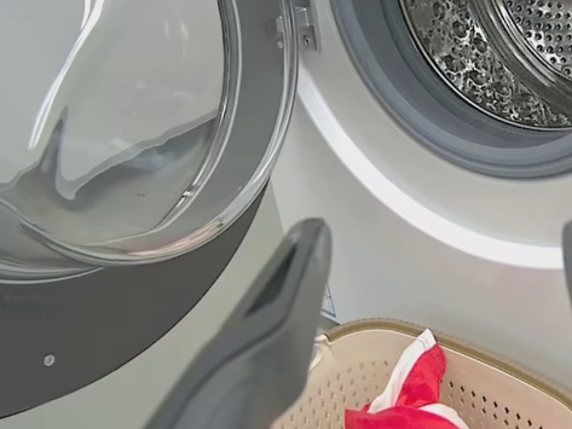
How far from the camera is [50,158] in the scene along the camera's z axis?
35.8 cm

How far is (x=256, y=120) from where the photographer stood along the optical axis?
1.476 feet

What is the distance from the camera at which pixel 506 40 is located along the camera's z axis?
2.498 ft

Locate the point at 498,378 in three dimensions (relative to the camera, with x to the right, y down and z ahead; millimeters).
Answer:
(193, 153, 529)

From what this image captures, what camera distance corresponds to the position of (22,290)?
0.386 m

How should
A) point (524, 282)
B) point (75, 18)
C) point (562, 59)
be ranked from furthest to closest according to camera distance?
1. point (562, 59)
2. point (524, 282)
3. point (75, 18)

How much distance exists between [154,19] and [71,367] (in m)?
0.229

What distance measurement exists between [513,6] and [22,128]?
0.626 meters

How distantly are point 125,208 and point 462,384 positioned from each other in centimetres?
35.9

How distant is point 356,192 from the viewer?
2.050ft

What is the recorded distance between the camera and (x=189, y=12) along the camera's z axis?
40.3 centimetres

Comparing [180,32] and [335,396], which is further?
[335,396]

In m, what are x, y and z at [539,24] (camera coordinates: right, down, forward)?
(0.329, -0.251, 0.725)

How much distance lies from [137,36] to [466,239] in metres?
0.333

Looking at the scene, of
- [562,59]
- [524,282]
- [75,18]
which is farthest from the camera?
[562,59]

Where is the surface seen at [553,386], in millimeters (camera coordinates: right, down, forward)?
(226, 149, 483)

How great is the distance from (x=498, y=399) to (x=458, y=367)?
4.7cm

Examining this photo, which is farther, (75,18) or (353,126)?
(353,126)

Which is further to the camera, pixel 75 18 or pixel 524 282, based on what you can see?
pixel 524 282

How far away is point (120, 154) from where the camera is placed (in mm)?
386

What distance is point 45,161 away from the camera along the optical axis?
0.357 m

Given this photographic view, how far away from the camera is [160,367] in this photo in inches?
33.22

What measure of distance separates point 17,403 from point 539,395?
392mm
